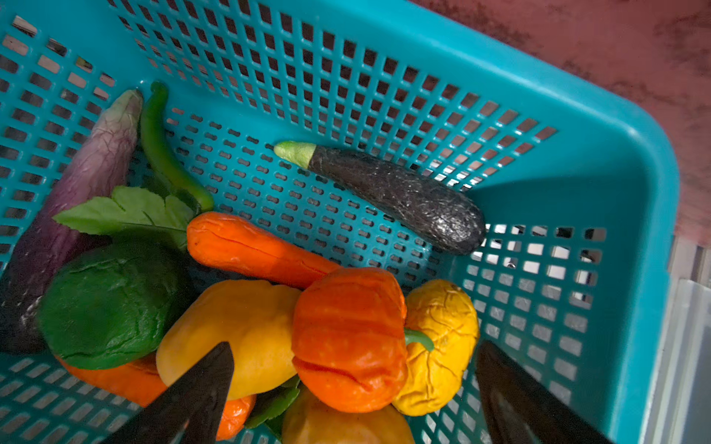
<question>A person stands in front of the camera, facing it. Which of their hands, right or left, is farther from the purple eggplant seen at (114, 137)?</question>
<answer>left</answer>
<question>If this photo were flipped horizontally, would the purple eggplant seen at (114, 137) appear on the left or right side of the gripper?</question>
<answer>right</answer>
